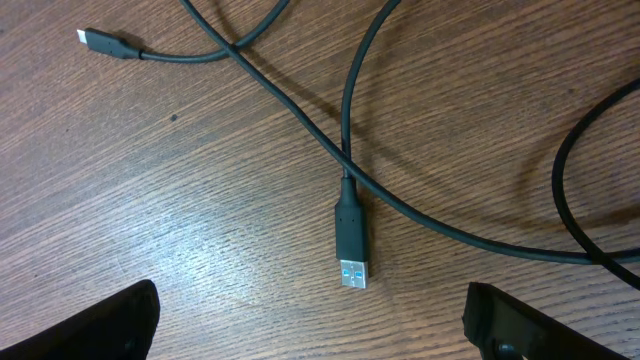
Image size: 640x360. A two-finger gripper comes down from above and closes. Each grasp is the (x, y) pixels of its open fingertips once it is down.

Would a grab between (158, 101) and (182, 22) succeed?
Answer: No

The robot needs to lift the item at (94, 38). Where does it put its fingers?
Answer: [[108, 75], [124, 20]]

